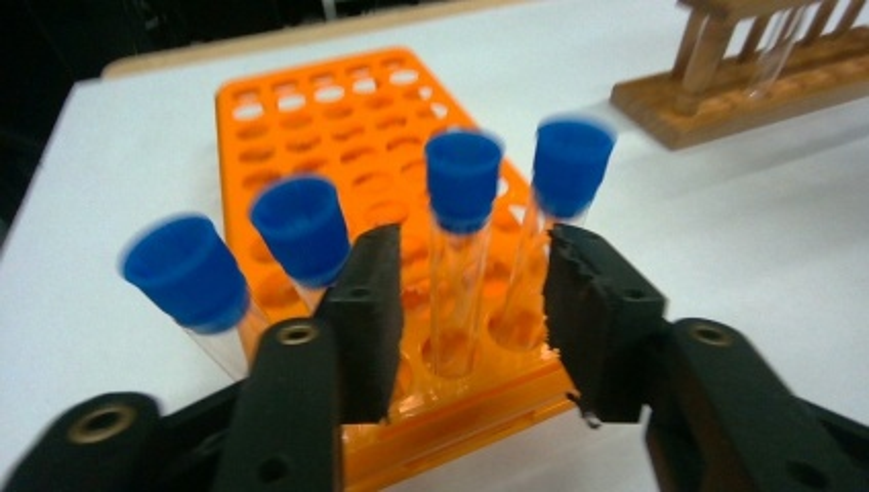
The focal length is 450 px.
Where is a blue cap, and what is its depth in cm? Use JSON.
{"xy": [177, 249], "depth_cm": 7.9}
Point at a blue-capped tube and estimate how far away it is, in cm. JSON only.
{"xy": [462, 152], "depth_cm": 8.8}
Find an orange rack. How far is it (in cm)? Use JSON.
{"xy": [337, 117], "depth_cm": 24.5}
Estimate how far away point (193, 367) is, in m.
0.191
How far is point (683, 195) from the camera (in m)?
0.251
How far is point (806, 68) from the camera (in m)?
0.316
